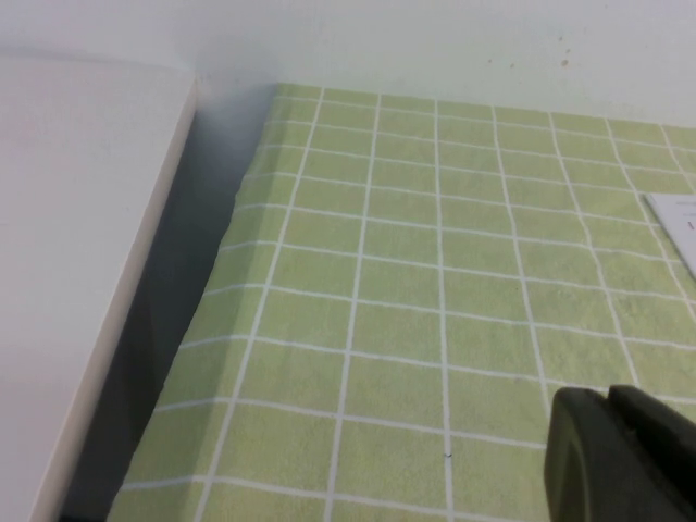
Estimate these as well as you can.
What's the camera's distance to the spot at pixel column 684, row 293 in centimeters?
=> Roughly 40.0 cm.
distance from camera to the spot at pixel column 151, row 166 in centimeters?
=> Roughly 47.1 cm.
What's the camera's distance to the white board at pixel column 75, row 251 in centimeters?
=> Roughly 38.9 cm.
In this picture, how far from the camera is the spot at pixel column 666, row 336 in centimeters?
=> Roughly 36.7 cm.
